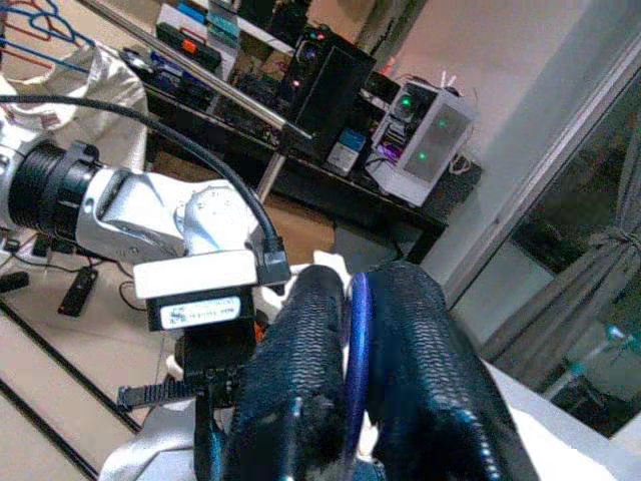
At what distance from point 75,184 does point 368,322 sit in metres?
0.24

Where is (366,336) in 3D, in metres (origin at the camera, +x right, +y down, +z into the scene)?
(0.009, 0.018, 0.075)

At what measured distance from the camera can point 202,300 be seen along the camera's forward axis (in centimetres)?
17.2

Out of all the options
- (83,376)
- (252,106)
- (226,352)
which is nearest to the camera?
(226,352)

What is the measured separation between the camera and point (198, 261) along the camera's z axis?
172 millimetres

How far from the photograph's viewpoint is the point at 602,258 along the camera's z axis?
1243 mm

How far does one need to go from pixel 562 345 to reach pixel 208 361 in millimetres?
1360

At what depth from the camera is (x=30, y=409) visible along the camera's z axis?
0.94m

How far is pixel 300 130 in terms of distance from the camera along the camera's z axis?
2.313 ft

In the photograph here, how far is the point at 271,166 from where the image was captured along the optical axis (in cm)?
71.9

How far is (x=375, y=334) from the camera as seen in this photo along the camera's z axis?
74 mm

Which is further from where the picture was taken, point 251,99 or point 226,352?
point 251,99

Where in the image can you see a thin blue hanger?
(358, 342)

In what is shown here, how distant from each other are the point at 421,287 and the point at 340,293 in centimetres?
1.7

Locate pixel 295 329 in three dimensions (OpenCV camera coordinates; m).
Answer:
(-0.004, 0.015, 0.066)

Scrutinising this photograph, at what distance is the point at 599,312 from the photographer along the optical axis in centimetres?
123.8

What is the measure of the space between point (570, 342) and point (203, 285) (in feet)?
4.61

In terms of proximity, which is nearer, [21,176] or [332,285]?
[332,285]
